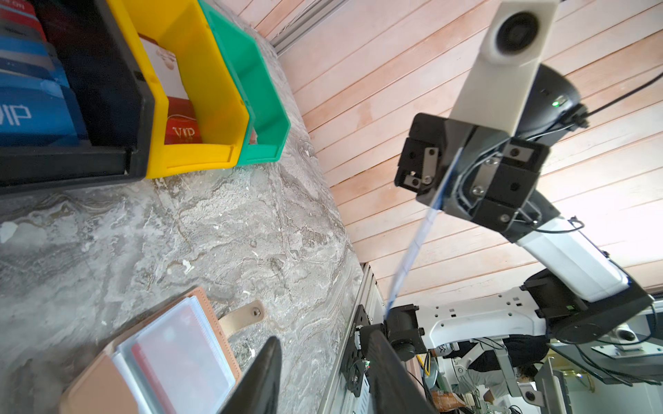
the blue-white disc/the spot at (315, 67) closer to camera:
Not in this picture.
